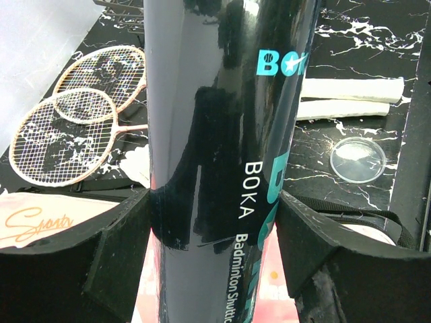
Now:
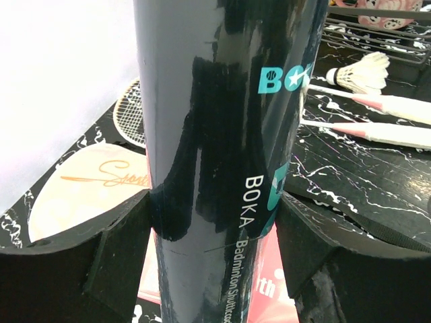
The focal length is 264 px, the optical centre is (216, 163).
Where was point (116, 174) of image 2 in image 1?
[28, 225]
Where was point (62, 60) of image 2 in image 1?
out of view
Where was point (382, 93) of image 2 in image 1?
hidden
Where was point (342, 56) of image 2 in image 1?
hidden
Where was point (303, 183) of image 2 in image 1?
hidden
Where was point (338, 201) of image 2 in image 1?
hidden
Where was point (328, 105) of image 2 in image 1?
hidden
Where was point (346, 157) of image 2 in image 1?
hidden
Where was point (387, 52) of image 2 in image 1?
hidden
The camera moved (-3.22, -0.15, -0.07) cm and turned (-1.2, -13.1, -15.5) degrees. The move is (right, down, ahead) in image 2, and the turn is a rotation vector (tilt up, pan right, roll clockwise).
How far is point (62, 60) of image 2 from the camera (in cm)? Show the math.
Same point in image 1: out of view, so can't triangulate
Estimated depth ~ 52.3 cm
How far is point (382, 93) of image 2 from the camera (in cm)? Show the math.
Same point in image 1: hidden, so can't triangulate
Estimated depth ~ 40.1 cm
